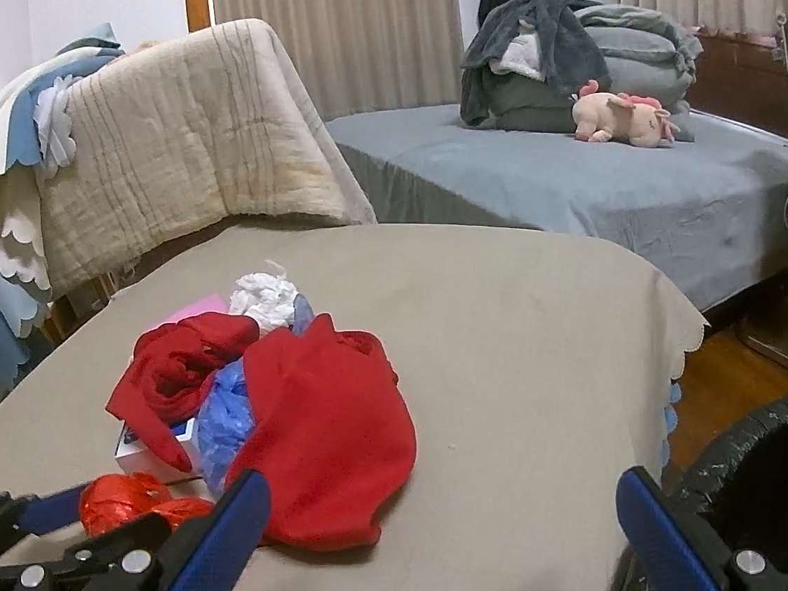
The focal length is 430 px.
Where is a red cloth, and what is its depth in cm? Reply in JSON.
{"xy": [331, 445], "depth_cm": 17.2}
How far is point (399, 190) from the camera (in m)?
1.05
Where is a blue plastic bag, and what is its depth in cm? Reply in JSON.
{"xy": [226, 422], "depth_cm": 19.5}
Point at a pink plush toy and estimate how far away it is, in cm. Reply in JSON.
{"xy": [603, 116], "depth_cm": 100.7}
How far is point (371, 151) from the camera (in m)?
1.19
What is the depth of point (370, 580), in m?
0.16
